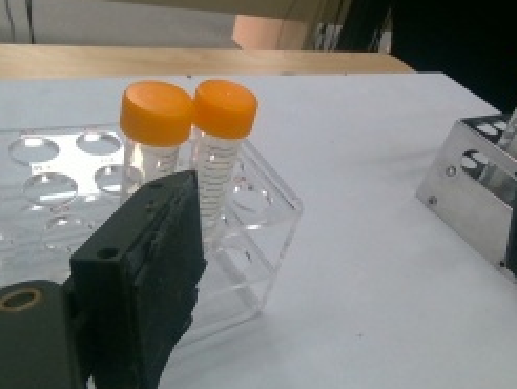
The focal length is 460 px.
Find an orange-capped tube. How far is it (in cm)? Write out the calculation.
Location: (156, 104)
Opposite edges: (127, 140), (185, 140)
Size in the image = 185 - 127 = 58 px
Actual size ≈ 1.7 cm
Depth = focal length · actual size / size in the image = 460 · 1.7 / 58 = 13.5 cm
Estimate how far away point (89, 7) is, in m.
2.125
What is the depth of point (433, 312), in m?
0.276
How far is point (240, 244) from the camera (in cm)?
21.3
